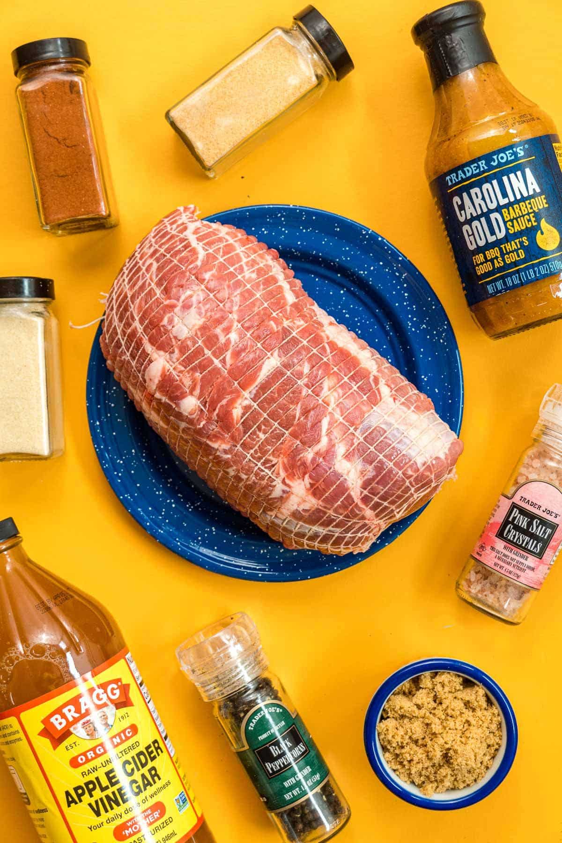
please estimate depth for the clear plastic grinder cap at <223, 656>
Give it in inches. 24.1 in
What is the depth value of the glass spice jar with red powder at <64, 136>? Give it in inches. 23.9 in
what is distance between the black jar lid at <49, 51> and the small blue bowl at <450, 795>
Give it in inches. 18.6 in
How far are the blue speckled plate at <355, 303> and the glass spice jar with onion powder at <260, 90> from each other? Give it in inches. 5.3 in
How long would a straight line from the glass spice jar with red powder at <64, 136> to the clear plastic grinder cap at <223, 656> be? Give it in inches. 12.3 in
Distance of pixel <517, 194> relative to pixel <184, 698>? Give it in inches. 13.8 in
